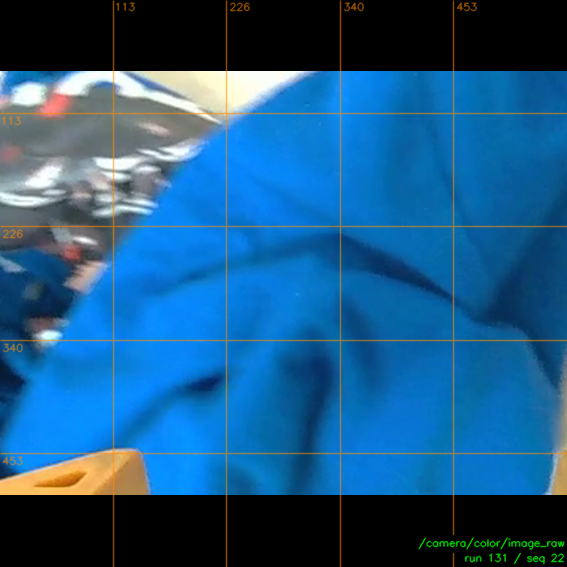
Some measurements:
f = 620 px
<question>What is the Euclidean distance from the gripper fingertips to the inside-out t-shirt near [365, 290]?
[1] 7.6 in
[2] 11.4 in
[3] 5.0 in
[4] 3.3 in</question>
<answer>[4] 3.3 in</answer>
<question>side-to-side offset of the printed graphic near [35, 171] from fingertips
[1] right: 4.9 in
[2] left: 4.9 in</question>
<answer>[2] left: 4.9 in</answer>
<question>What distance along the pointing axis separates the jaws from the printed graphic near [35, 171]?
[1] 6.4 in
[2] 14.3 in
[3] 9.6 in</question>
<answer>[1] 6.4 in</answer>
